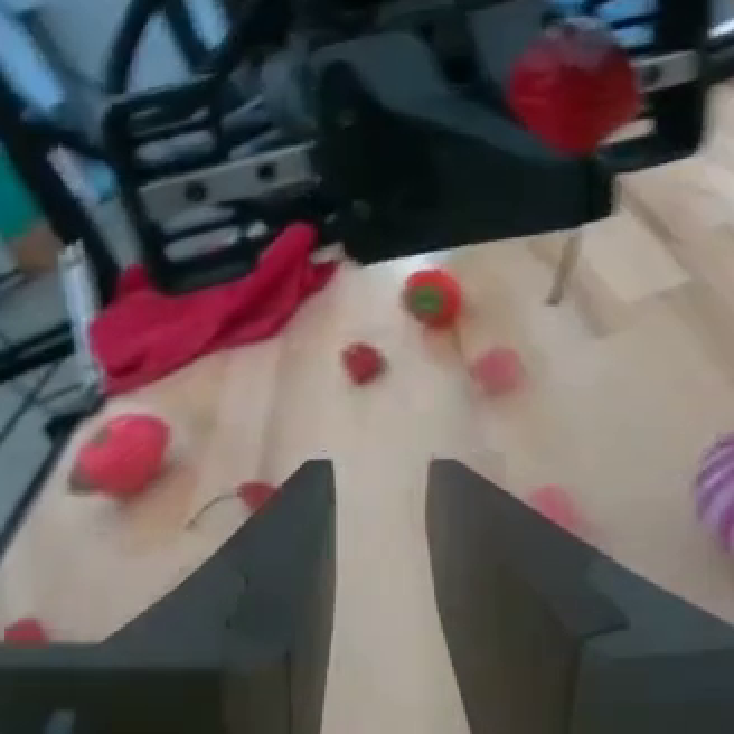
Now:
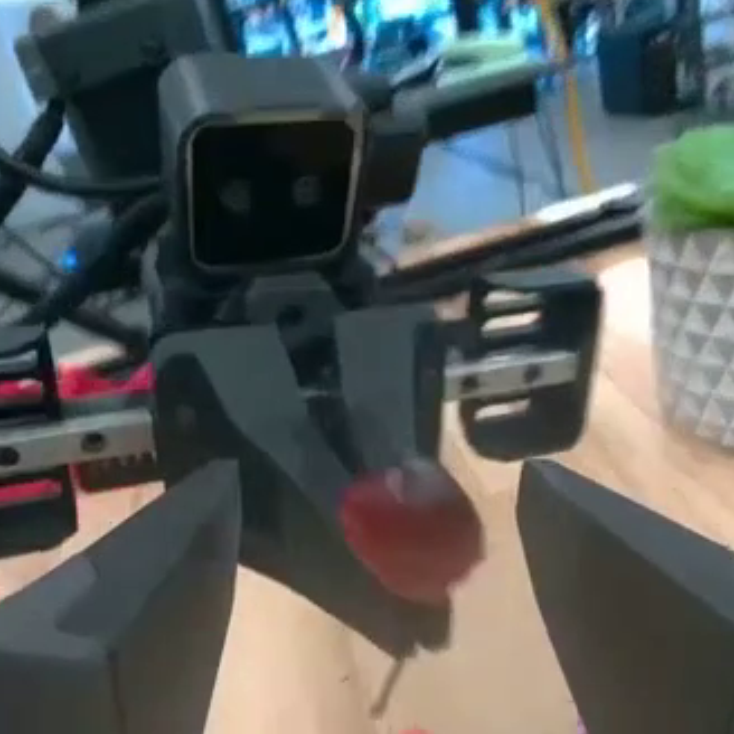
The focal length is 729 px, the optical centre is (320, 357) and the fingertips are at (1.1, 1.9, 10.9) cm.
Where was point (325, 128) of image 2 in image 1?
out of view
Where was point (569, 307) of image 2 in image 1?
[683, 8]
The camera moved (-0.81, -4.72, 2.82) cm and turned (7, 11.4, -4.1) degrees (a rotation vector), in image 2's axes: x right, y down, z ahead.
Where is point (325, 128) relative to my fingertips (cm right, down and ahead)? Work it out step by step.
Match in image 1: out of view, so can't triangulate
Depth ~ 17.9 cm
Right of the camera = (x - centre x) * depth / focal length = (325 - 320) * 17.9 / 729 = 0.1 cm
Down from the camera = (y - centre y) * depth / focal length = (128 - 357) * 17.9 / 729 = -5.6 cm
From the fingertips = (right, down, depth) - fingertips = (0.1, -5.6, 17.9) - (1.1, 1.9, 10.9) = (-1.0, -7.5, 7.0) cm
Would the fingertips close on that exact spot? no
